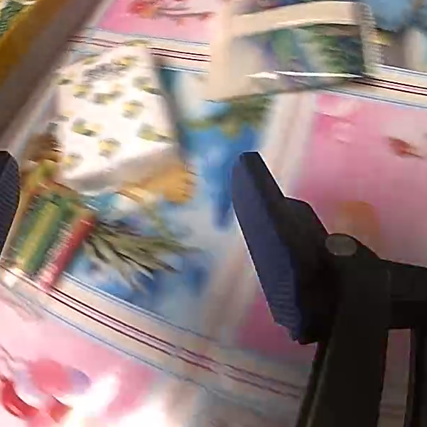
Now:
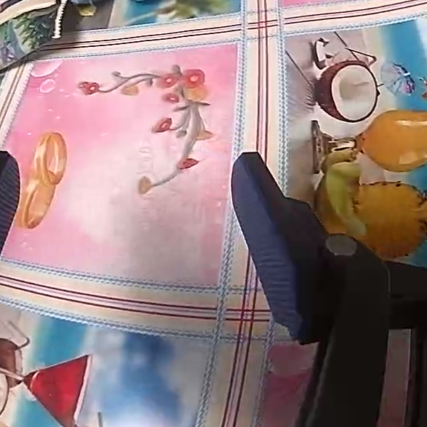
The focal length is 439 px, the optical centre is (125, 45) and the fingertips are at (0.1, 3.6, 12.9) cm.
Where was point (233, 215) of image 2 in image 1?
out of view
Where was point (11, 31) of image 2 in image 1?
[296, 45]
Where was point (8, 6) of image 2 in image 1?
[278, 4]
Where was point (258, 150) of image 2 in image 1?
out of view
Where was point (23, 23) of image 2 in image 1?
[316, 38]
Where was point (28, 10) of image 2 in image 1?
[320, 22]
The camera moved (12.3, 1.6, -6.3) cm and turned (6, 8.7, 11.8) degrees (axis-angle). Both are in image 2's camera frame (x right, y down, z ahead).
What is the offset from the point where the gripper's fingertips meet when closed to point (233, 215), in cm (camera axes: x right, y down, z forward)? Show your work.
Same point in image 1: out of view, so can't triangulate
Estimated depth ≈ 15.9 cm
Right of the camera ≈ 4.2 cm
Down from the camera ≈ 6.6 cm
Offset = (right, down, depth) − fingertips = (4.2, 6.6, 15.9) − (0.1, 3.6, 12.9) = (4.1, 3.0, 3.0) cm
Would the fingertips close on that exact spot? no
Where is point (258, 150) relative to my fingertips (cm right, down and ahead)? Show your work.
Same point in image 1: out of view, so can't triangulate
Estimated depth ≈ 17.5 cm
Right of the camera ≈ 5.6 cm
Down from the camera ≈ 4.4 cm
Offset = (right, down, depth) − fingertips = (5.6, 4.4, 17.5) − (0.1, 3.6, 12.9) = (5.5, 0.8, 4.6) cm
Would the fingertips close on that exact spot? no
